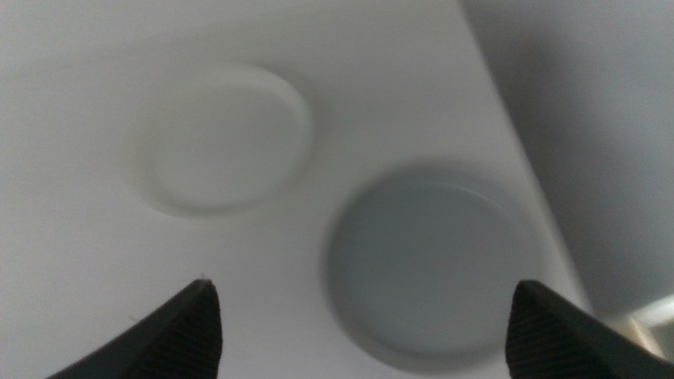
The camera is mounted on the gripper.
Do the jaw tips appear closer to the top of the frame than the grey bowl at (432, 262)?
No.
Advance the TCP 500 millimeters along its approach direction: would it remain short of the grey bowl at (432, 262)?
No.
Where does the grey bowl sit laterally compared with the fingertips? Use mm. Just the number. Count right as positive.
77
